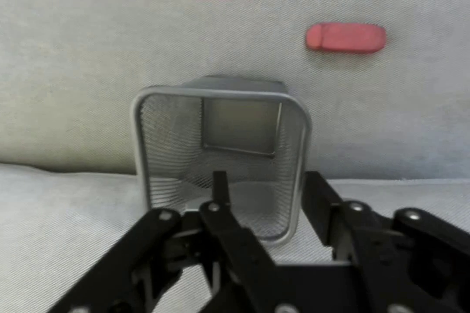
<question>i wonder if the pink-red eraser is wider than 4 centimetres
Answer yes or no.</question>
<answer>no</answer>
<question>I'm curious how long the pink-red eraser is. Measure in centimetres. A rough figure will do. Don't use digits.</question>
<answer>six centimetres</answer>
